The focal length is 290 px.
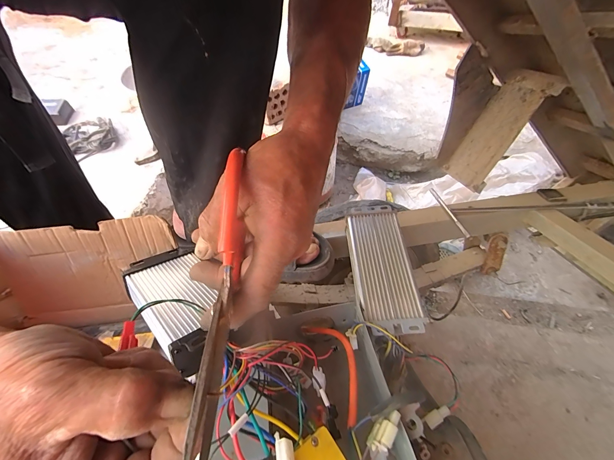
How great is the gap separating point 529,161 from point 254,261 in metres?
1.312

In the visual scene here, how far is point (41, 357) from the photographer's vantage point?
121mm

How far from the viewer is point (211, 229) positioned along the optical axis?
0.197m

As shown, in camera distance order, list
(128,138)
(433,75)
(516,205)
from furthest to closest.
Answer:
(433,75), (128,138), (516,205)

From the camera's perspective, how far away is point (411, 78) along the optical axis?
1.423 metres

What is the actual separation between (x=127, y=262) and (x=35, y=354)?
12.21 inches

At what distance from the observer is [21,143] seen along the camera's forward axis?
0.380 metres

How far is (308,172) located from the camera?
20.1 centimetres

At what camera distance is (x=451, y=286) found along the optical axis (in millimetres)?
991

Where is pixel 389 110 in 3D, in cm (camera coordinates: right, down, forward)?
(36.7, -53.5, 127.5)

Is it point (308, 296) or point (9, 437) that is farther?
point (308, 296)

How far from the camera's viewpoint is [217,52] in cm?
23.2

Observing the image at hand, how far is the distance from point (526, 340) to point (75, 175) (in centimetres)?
127.1

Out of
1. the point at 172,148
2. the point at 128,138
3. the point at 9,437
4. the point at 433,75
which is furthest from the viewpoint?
the point at 433,75

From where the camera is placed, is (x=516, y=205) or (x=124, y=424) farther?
(x=516, y=205)

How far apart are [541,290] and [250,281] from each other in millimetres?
1226

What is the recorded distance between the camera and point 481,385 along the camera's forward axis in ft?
2.642

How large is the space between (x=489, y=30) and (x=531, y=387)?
36.26 inches

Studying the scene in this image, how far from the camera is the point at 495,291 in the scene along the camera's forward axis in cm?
101.1

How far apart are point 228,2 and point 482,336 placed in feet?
3.492

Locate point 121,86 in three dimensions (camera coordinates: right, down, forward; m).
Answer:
(-0.889, -0.686, 1.364)

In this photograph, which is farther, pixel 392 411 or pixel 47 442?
pixel 392 411

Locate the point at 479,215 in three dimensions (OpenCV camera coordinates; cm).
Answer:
(31.6, -2.7, 52.2)
